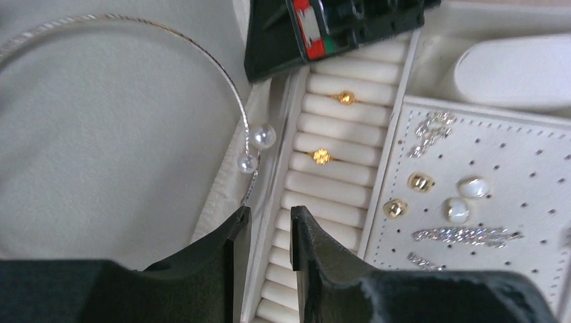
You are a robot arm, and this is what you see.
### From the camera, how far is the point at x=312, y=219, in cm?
Close to 12.3 centimeters.

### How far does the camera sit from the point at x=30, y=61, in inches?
Close to 3.6 inches.

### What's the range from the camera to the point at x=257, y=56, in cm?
Somewhere near 15.9 centimeters.

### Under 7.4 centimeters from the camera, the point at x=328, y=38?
no

